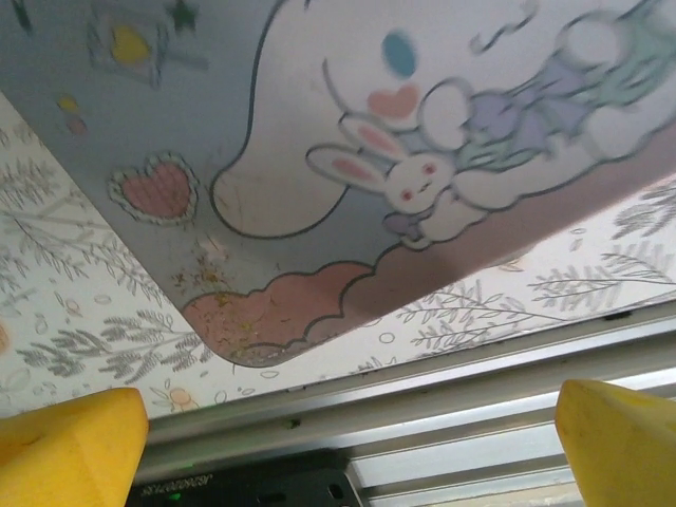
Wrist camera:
| Euclidean the spot at pixel [26, 118]–the pastel cartoon tin box at [349, 127] (mm) | 67 |
| depth to the pastel cartoon tin box at [349, 127] (mm) | 79 |
| the spot at pixel [498, 257] vs the metal rail at [475, 380] closest | spot at pixel [498, 257] |
| real distance the spot at pixel [373, 227] to the metal rail at [475, 380] (mm) | 139 |
